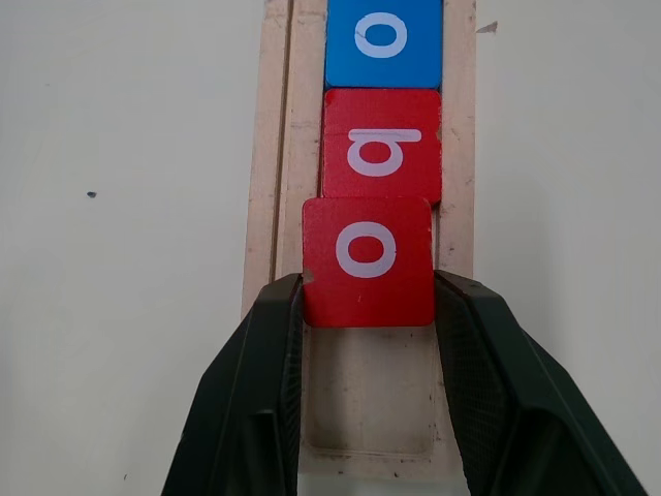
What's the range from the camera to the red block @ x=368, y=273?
It's about 91 millimetres away.
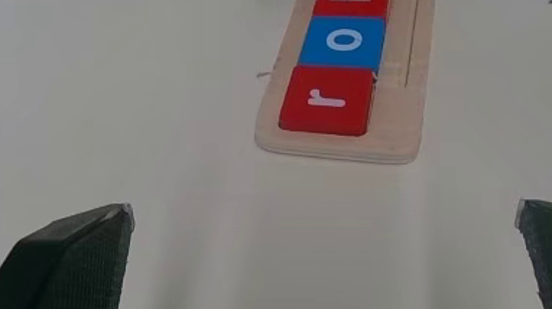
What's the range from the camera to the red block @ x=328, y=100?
It's about 201 millimetres away.
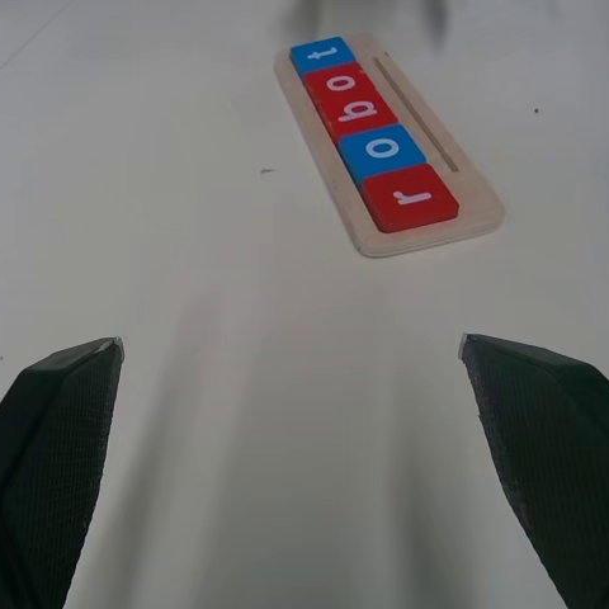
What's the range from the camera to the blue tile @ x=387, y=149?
It's about 217 millimetres away.
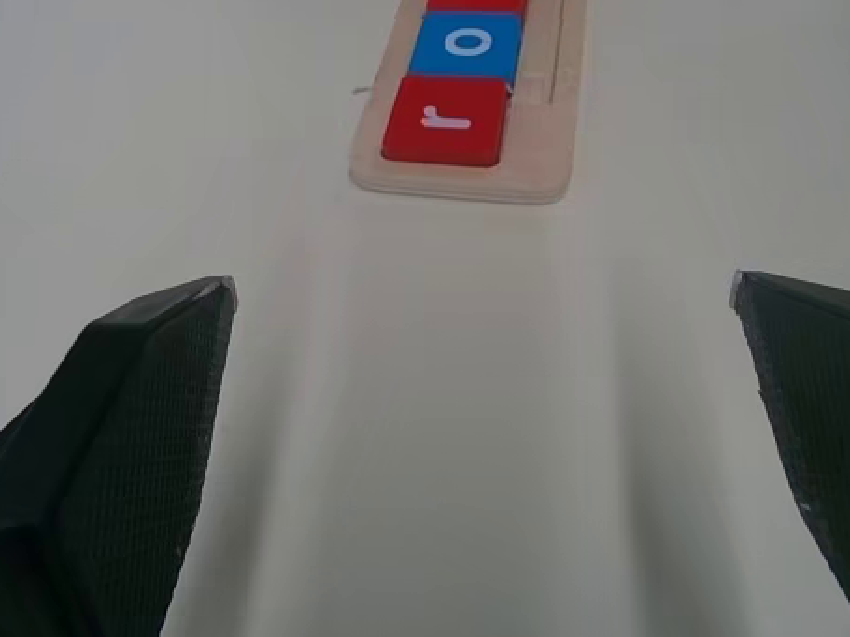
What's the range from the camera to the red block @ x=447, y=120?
It's about 195 millimetres away.
